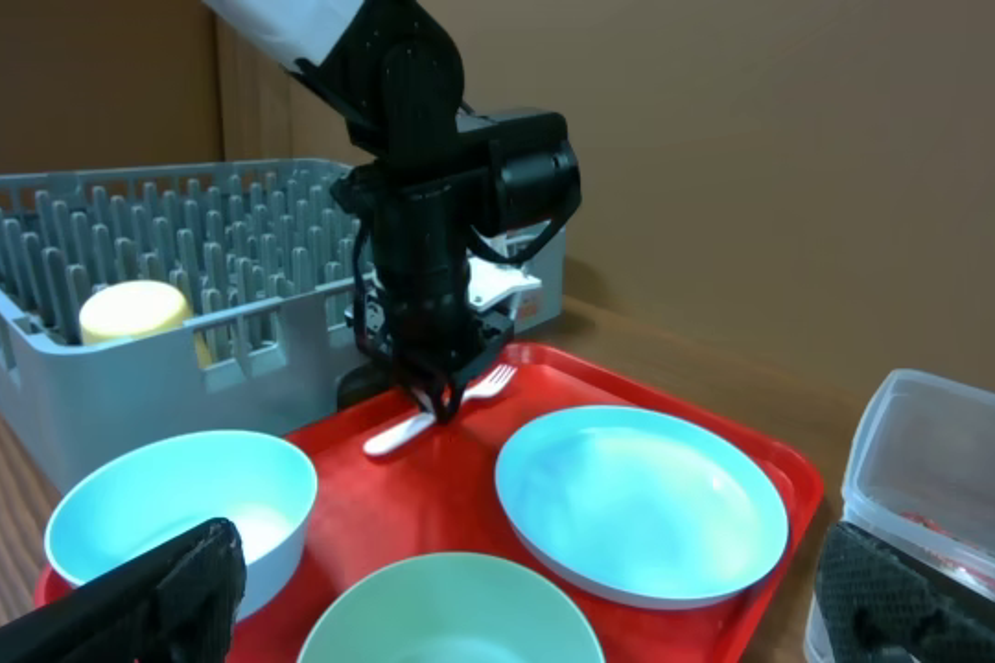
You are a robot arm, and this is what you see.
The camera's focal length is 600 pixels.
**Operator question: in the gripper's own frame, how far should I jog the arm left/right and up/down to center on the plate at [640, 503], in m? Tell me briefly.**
The gripper should go 0.070 metres right and 0.195 metres down.

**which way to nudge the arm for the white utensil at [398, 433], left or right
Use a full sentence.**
In the photo, the white utensil at [398, 433] is found to the left of the gripper.

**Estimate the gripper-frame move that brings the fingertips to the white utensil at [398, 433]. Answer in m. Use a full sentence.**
The gripper should go 0.097 metres left, 0.177 metres down and 0.290 metres forward.

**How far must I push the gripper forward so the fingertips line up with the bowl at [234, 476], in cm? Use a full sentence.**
In the gripper's forward direction, the gap from the tips to the bowl at [234, 476] measures 20.5 centimetres.

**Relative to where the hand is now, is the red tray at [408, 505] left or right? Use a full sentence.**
To center on the red tray at [408, 505], the arm must translate left.

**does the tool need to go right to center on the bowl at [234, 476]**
no

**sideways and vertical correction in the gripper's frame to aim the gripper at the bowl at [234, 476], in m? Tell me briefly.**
The gripper should go 0.173 metres left and 0.149 metres down.

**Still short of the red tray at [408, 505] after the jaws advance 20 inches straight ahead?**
no

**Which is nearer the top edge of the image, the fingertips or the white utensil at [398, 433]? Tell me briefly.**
The white utensil at [398, 433] is closer to the top edge than the fingertips.

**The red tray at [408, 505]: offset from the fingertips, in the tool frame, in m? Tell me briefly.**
Go 0.078 metres left, 0.184 metres down and 0.222 metres forward.

